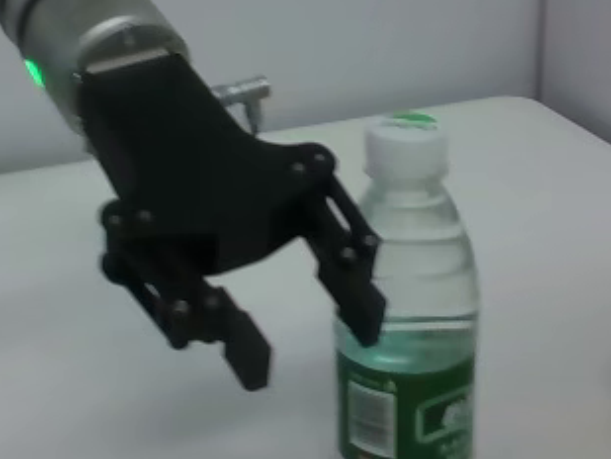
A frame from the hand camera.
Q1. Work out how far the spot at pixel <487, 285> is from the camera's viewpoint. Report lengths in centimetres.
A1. I'd say 71 centimetres.

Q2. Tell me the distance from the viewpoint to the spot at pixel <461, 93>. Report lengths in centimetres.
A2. The depth is 102 centimetres.

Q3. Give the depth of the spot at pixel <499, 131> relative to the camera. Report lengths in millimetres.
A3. Estimated at 933 millimetres.

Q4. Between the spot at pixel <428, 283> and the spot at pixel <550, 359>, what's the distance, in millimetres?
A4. approx 189 millimetres

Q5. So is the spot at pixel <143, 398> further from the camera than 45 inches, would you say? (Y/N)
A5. N.

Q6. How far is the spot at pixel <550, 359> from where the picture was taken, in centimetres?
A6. Approximately 64 centimetres.

